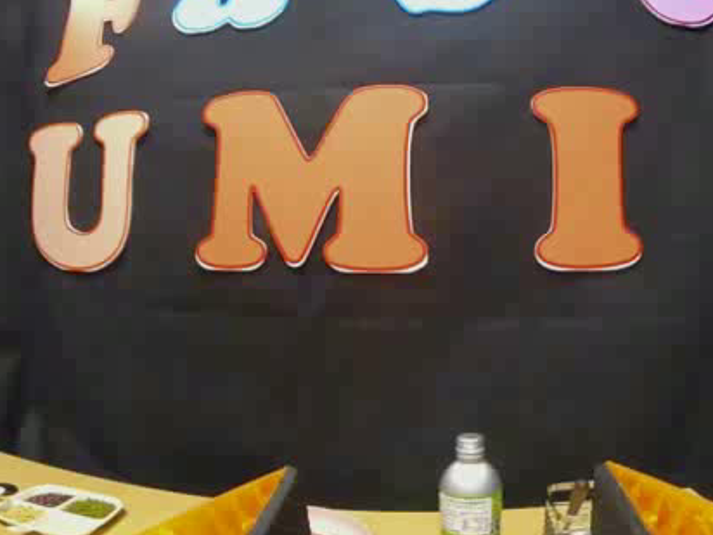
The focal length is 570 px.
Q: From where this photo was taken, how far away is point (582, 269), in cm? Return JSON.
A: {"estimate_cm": 75.5}
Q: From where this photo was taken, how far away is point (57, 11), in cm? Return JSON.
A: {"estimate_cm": 101.3}
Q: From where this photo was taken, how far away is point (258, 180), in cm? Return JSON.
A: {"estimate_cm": 86.2}
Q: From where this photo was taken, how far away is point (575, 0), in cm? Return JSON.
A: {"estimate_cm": 76.1}
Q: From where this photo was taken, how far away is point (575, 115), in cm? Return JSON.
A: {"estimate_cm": 75.8}
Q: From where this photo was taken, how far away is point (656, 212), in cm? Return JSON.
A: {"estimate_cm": 73.0}
